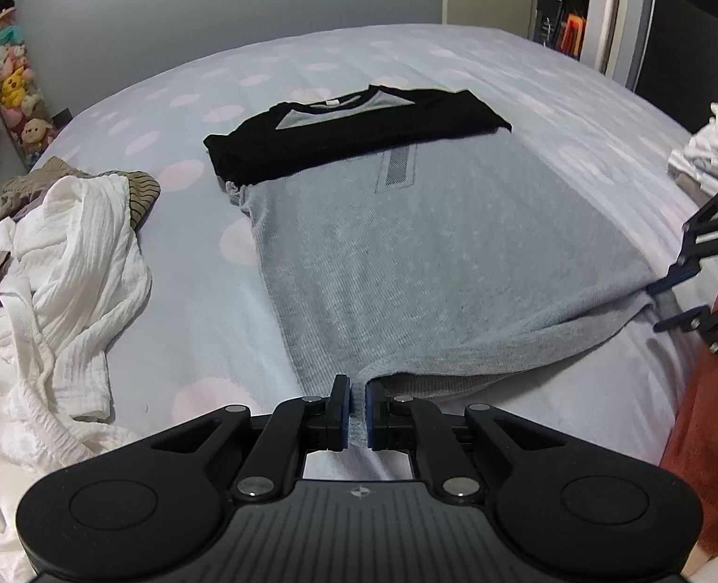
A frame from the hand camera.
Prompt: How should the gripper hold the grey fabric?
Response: Pinch its edge gently and move slowly so the fabric doesn't stretch or bunch up.

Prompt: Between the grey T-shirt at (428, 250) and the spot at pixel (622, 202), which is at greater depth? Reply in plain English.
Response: Checking the grey T-shirt at (428, 250) against the spot at pixel (622, 202), the farther from the camera turns out to be the spot at pixel (622, 202).

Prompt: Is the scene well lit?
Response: Yes, the bed and the clothes on it are lit well enough to see clearly.

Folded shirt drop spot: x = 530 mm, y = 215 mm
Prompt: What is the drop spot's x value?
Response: The x value for the folded shirt drop spot is 530 mm.

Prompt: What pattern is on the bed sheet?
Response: It has pale pink polka dots on a light background.

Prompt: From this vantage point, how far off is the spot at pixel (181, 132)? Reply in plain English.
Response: Seen from the camera, the spot at pixel (181, 132) lies at a depth of 449 mm.

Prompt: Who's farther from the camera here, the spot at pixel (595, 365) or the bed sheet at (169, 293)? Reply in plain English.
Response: Out of the spot at pixel (595, 365) and the bed sheet at (169, 293), the one further from the camera is the bed sheet at (169, 293).

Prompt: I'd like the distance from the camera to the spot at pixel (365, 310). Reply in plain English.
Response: As far as I can tell, the spot at pixel (365, 310) is 245 mm from the camera.

